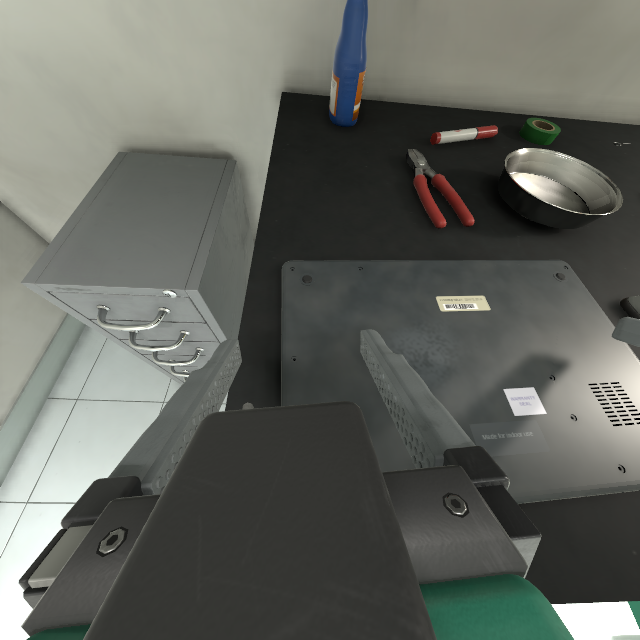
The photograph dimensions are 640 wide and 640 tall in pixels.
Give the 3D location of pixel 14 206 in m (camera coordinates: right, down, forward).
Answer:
(-0.925, -0.344, 0.747)

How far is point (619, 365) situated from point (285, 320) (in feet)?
1.049

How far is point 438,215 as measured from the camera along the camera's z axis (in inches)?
12.56

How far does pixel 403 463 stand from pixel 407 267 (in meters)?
0.193

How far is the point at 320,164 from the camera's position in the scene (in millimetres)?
380

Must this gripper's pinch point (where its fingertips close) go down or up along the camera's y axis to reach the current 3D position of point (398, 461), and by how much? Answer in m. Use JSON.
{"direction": "down", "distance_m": 0.086}

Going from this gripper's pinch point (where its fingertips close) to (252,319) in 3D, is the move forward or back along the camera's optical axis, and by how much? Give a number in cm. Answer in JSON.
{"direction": "forward", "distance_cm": 7.2}

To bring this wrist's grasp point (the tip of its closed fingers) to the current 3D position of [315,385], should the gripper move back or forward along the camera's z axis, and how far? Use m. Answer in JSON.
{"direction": "forward", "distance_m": 0.036}

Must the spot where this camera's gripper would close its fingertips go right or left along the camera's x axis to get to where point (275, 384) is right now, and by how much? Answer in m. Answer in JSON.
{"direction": "left", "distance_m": 0.025}

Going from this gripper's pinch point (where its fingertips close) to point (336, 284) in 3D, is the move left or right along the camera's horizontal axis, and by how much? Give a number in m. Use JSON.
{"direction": "right", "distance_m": 0.030}

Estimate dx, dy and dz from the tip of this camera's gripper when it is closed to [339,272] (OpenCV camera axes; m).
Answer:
(0.034, -0.069, 0.098)

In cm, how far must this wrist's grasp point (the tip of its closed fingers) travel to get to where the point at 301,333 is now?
5.9

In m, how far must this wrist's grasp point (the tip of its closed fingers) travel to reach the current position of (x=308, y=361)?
0.050

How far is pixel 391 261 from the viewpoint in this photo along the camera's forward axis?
0.279 m

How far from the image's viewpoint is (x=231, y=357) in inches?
5.67

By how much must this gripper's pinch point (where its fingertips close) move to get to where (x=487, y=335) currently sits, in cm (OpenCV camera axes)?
(17.6, -0.2, 7.3)

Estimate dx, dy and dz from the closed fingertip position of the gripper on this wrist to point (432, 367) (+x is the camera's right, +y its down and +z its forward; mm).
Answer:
(113, 25, 52)

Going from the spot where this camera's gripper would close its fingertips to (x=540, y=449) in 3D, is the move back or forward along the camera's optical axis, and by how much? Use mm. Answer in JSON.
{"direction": "forward", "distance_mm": 25}

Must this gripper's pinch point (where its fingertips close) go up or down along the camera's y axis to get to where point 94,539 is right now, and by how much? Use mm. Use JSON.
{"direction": "down", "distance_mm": 25}

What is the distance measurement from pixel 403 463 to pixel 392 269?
0.187 meters
